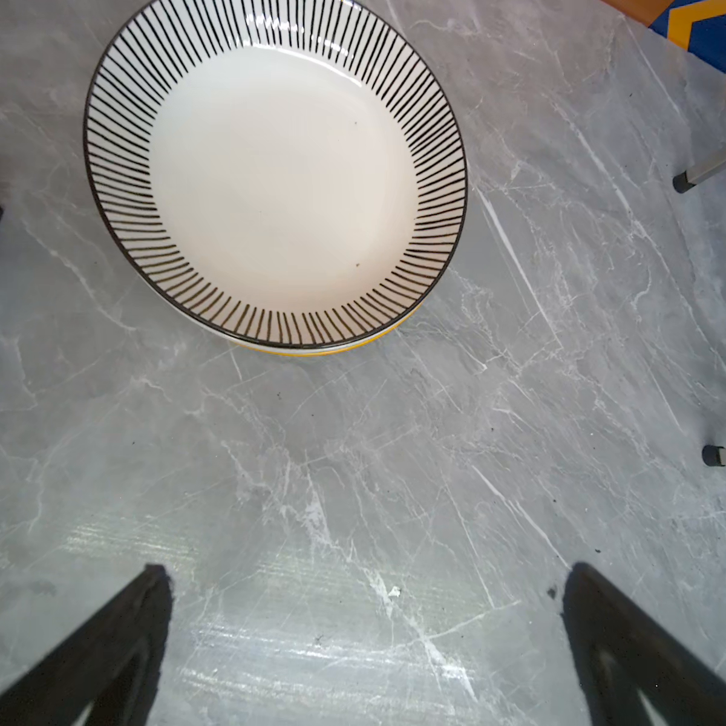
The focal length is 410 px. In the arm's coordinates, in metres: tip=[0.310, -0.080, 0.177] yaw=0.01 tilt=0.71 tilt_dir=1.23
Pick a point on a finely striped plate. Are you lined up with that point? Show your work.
Finely striped plate: pixel (277, 152)
Going straight down, the gripper lands at: (297, 495)
Error right in the image ≈ -0.021 m
Error up in the image ≈ 0.205 m
Image right, in the arm's axes = (cos(yaw), sin(yaw)) = (cos(0.01), sin(0.01)) = (1.000, 0.010)
Image up, in the arm's axes = (-sin(yaw), cos(yaw)) = (-0.010, 1.000)
Move = error right × image right + error up × image up = -0.021 × (1.000, 0.010) + 0.205 × (-0.010, 1.000) = (-0.023, 0.205) m
Target = tip + move = (0.310, -0.080) + (-0.023, 0.205) = (0.287, 0.125) m
Length of the move = √((-0.023)² + 0.205²) = 0.206 m
Lined up (within 0.02 m)? 0.206 ≥ 0.02, so no
